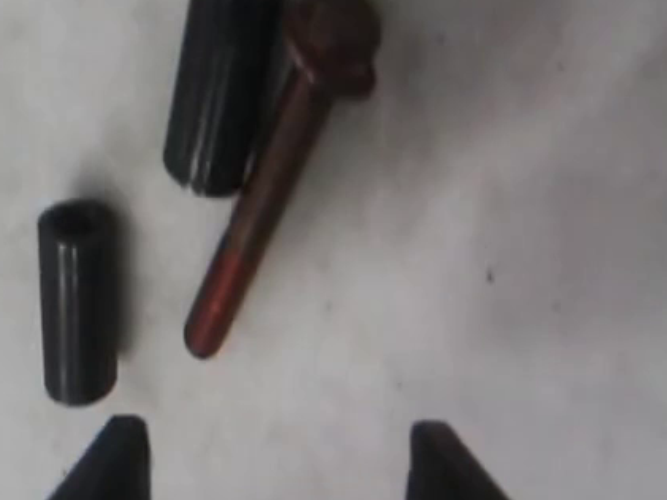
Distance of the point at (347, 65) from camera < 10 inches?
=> yes
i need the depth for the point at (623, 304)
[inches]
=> approx. 5.2 inches
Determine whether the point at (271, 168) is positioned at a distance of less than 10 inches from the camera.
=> yes
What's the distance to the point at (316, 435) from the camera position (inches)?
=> approx. 6.2 inches
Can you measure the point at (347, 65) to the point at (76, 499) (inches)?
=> approx. 2.7 inches
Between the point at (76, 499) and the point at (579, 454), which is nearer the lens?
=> the point at (76, 499)
